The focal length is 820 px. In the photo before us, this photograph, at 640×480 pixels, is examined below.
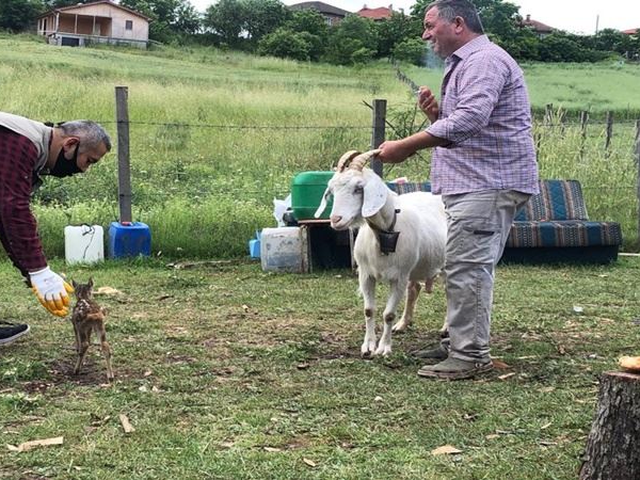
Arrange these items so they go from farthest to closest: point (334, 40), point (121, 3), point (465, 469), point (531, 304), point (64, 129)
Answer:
point (121, 3), point (334, 40), point (531, 304), point (64, 129), point (465, 469)

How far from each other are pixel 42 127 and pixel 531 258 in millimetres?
6426

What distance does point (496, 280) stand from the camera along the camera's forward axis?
8.44 metres

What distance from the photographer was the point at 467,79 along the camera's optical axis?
468cm

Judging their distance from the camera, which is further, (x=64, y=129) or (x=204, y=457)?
(x=64, y=129)

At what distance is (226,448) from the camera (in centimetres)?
362

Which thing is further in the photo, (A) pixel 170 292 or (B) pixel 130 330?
(A) pixel 170 292

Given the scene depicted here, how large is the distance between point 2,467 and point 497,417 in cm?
230

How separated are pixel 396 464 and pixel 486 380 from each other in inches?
58.7

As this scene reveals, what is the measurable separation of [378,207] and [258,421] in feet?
5.58

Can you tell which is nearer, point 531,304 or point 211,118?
point 531,304

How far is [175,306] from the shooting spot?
22.7 feet

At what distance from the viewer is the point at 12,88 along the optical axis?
21.2 m

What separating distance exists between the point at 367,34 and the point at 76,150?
2094 inches

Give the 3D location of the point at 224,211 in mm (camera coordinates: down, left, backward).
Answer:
(-349, 1179, -10120)

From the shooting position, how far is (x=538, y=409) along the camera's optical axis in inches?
166

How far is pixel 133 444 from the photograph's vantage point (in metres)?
3.63

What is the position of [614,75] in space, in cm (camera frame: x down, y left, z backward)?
(-948, -1696, -4779)

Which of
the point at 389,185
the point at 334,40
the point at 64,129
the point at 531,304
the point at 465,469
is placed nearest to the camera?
the point at 465,469

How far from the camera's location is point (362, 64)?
51.6m

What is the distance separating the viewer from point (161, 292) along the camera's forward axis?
754 centimetres

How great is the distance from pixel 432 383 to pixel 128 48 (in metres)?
55.5

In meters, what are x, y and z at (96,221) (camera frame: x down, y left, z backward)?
(-0.22, 2.65, -9.67)
